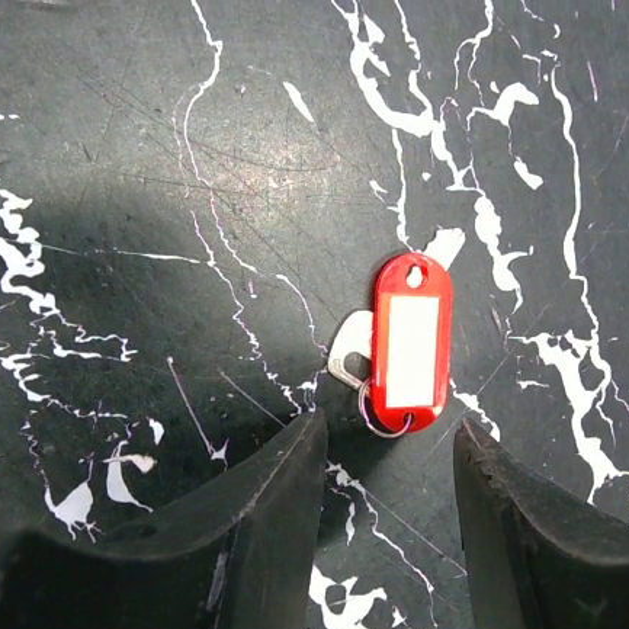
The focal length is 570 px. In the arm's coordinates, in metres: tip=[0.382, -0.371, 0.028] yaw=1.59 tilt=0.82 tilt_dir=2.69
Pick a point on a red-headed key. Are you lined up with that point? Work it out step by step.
Red-headed key: pixel (411, 340)
Spot straight below the gripper: (380, 420)
Gap right in the image ≈ 0.009 m
Gap up in the image ≈ 0.021 m
Image right, in the arm's axes = (cos(yaw), sin(yaw)) = (cos(1.59), sin(1.59)) = (-0.019, 1.000)
Image up, in the arm's axes = (-sin(yaw), cos(yaw)) = (-1.000, -0.019)
Move = gap right * image right + gap up * image up = 0.009 * (-0.019, 1.000) + 0.021 * (-1.000, -0.019) = (-0.021, 0.009) m
New position = tip + move = (0.382, -0.371) + (-0.021, 0.009) = (0.361, -0.362) m
Distance to move = sqrt((-0.021)^2 + 0.009^2) = 0.023 m
Lined up (within 0.02 m)? 0.023 >= 0.02, so no
